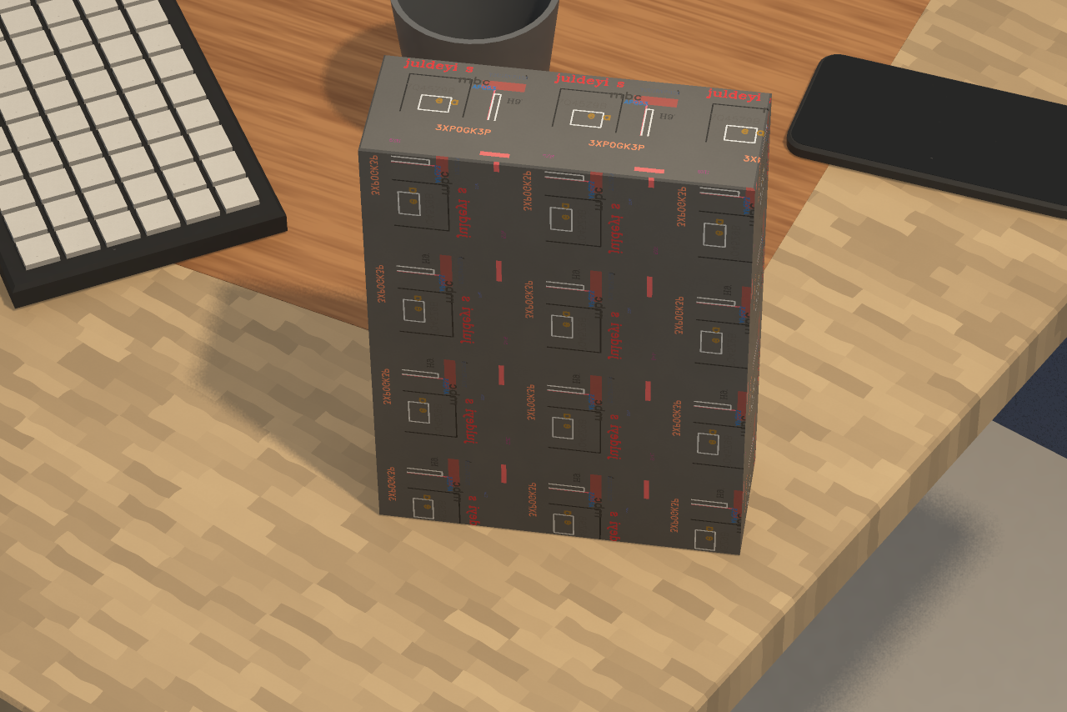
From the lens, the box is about 1.6m away.
